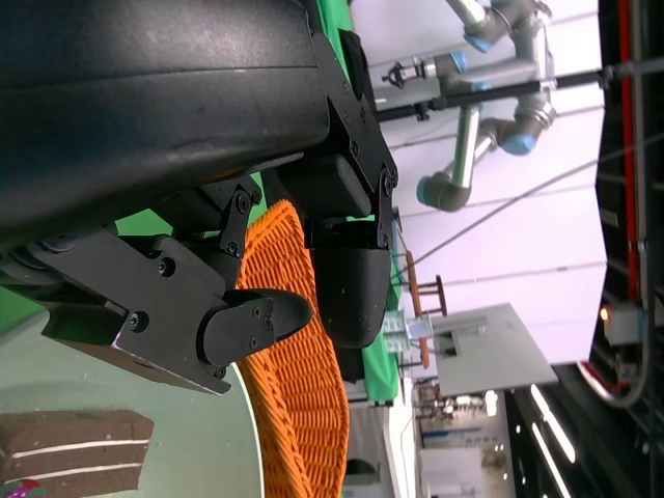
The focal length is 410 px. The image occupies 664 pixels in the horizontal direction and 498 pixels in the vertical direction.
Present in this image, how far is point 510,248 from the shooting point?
201.0 cm

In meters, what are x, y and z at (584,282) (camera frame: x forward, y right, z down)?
(1.991, 1.218, 0.161)

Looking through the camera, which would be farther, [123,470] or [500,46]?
[500,46]

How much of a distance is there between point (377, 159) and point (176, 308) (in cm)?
7.6

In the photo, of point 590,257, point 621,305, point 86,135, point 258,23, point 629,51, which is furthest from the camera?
point 621,305

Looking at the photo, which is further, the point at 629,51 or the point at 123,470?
the point at 629,51

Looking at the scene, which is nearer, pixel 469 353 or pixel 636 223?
pixel 469 353

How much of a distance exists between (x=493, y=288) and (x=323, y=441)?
71.01 inches

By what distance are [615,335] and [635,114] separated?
2.249 meters

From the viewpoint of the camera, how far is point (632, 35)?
3240mm

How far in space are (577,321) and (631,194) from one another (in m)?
2.371

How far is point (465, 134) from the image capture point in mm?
1357

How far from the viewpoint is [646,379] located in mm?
4107

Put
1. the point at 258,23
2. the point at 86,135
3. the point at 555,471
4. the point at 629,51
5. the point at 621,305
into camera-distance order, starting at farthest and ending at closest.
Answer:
the point at 555,471 → the point at 621,305 → the point at 629,51 → the point at 258,23 → the point at 86,135

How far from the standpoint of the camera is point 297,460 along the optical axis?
0.307 metres

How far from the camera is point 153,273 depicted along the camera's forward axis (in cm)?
8.5

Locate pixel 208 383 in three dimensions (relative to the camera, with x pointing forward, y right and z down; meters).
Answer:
(0.098, -0.032, 0.032)

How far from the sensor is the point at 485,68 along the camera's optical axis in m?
1.508

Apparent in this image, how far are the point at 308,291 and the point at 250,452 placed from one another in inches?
9.93

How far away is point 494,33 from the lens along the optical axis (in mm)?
1438

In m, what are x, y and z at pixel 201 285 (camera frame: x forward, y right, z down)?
(0.097, -0.033, 0.009)

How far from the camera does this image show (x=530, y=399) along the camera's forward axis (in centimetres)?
526.6

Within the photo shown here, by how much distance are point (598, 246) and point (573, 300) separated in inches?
11.77
